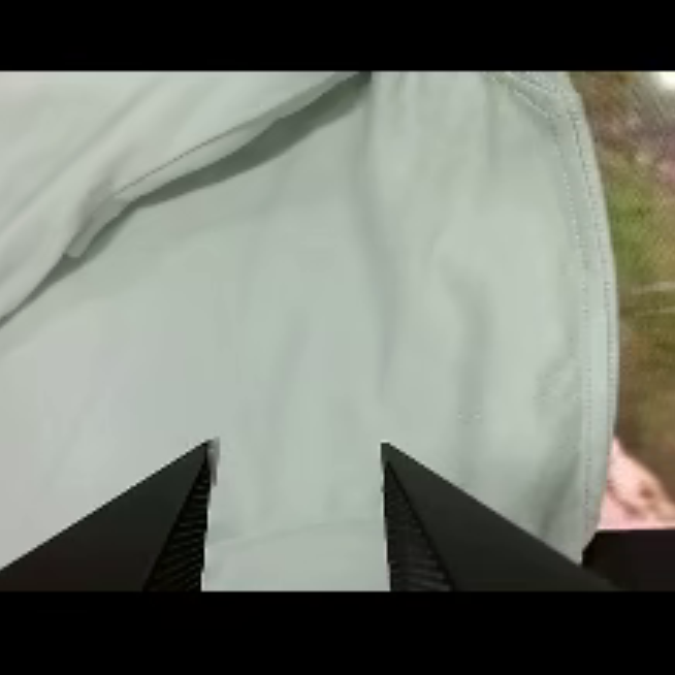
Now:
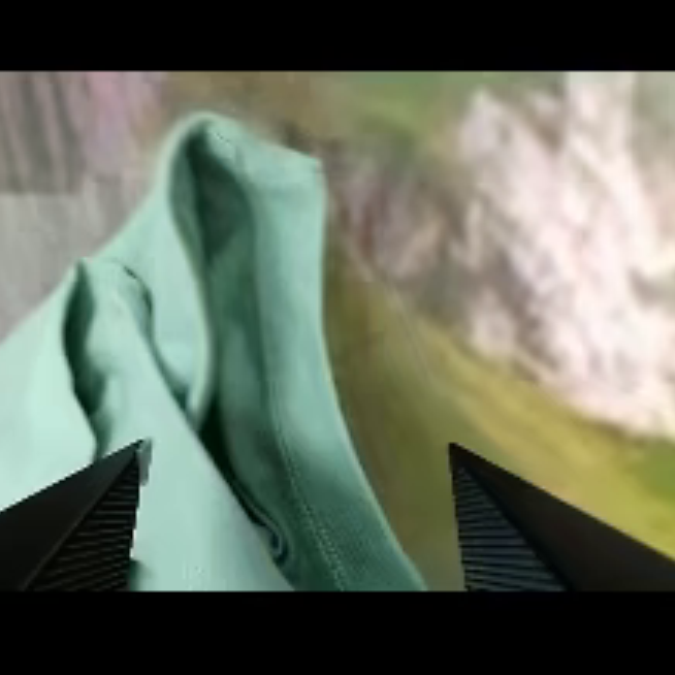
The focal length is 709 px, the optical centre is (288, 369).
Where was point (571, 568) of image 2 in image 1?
on the gripper
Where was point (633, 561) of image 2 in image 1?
on the gripper
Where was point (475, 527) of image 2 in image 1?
on the gripper
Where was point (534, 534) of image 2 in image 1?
on the gripper
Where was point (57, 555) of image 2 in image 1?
on the gripper
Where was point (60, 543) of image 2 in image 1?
on the gripper
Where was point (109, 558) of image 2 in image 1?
on the gripper
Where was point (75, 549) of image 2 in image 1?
on the gripper
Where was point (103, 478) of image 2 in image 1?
on the gripper
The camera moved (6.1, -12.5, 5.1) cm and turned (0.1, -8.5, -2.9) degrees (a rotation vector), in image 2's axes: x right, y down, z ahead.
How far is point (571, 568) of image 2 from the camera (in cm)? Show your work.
Same point in image 1: it moves with the camera, so can't triangulate
Depth by eye: about 13.0 cm
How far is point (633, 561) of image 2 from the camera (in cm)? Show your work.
Same point in image 1: it moves with the camera, so can't triangulate
Depth by eye: about 13.2 cm
